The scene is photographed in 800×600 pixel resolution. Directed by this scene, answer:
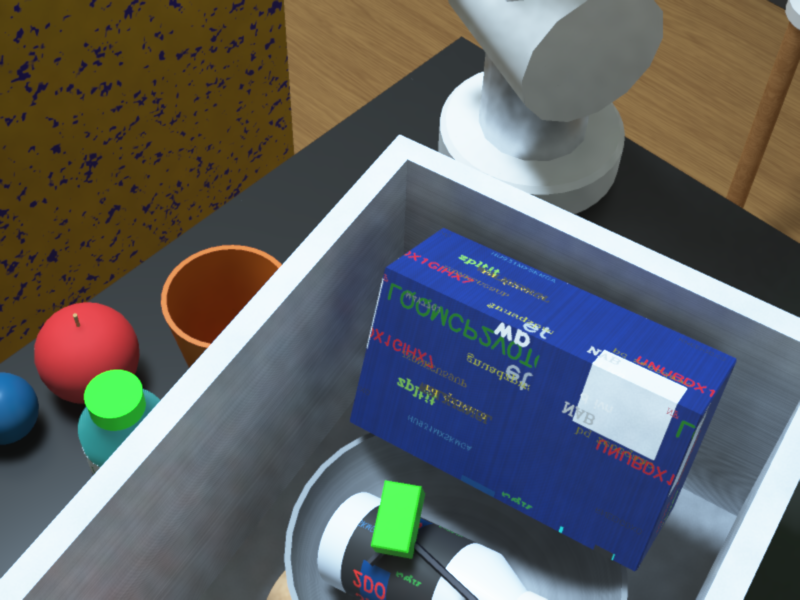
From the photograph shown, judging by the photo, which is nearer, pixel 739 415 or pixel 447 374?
pixel 447 374

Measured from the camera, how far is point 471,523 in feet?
2.127

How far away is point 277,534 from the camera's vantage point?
674mm

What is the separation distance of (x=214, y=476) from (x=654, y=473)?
0.711 feet

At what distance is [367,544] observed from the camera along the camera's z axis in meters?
0.569

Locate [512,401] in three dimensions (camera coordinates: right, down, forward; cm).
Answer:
(5.5, 4.9, 56.9)

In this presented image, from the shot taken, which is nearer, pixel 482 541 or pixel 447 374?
pixel 447 374

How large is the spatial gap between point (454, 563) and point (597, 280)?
0.166m

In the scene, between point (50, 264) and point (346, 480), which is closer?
point (346, 480)

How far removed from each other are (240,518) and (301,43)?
1498 millimetres

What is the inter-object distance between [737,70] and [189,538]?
1661 millimetres

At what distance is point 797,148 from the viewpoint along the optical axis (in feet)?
6.251

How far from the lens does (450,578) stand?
0.540 meters

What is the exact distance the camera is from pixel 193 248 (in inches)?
31.77

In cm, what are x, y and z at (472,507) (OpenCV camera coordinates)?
(4.0, 11.5, 65.1)

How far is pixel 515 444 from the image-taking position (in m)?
0.577

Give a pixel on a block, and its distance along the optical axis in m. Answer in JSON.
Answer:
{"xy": [398, 519], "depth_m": 0.548}

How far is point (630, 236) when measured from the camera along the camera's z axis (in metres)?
0.823
